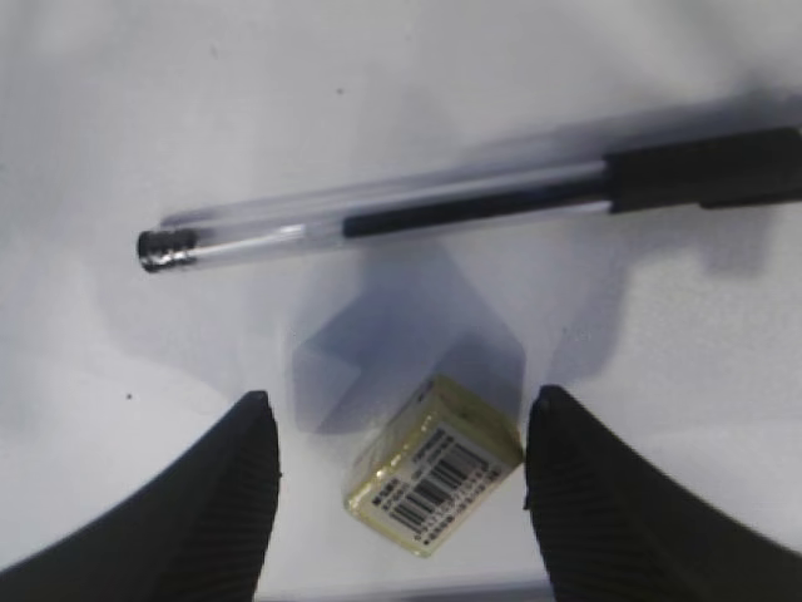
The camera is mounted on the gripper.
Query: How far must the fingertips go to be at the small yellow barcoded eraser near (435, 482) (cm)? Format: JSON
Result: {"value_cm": 1.6}
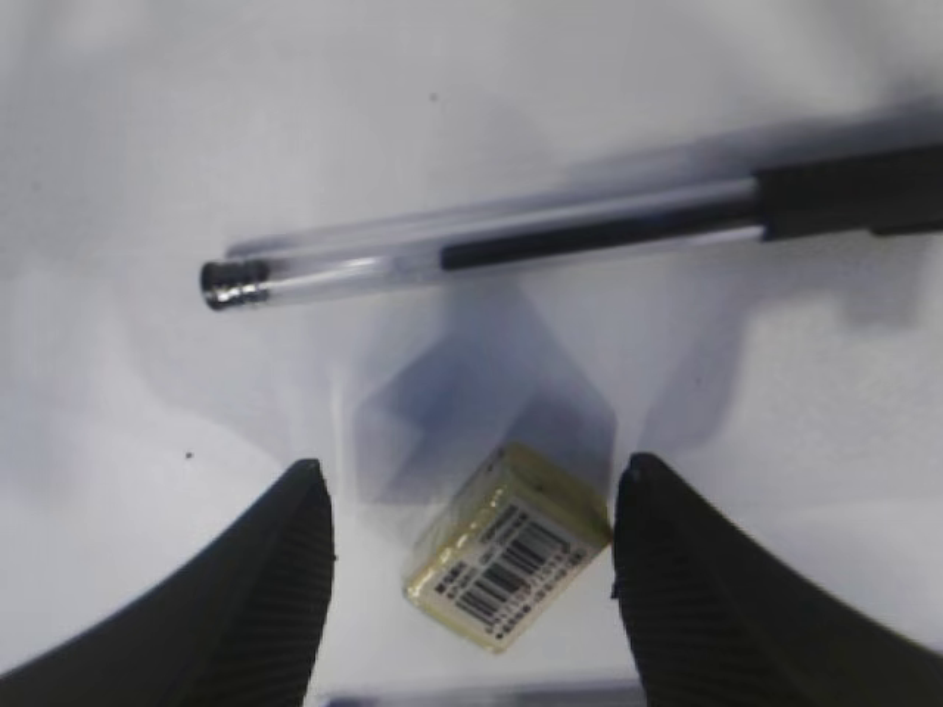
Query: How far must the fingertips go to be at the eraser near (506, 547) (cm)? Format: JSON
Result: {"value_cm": 1.3}
